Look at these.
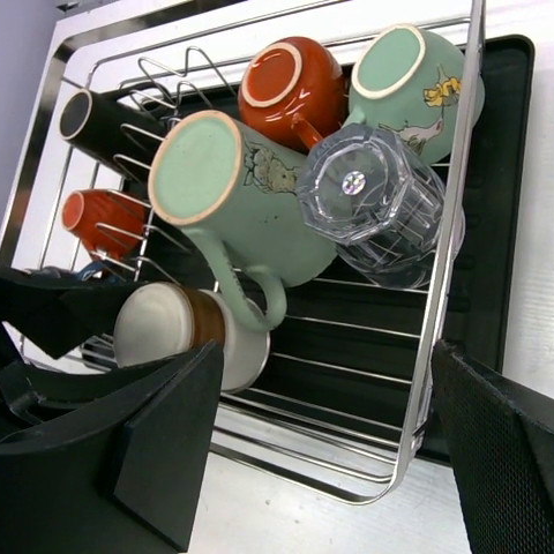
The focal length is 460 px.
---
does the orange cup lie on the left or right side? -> Left
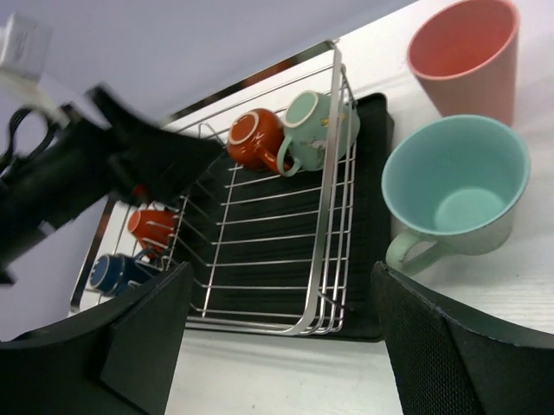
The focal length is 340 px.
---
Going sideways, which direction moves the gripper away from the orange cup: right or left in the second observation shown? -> Left
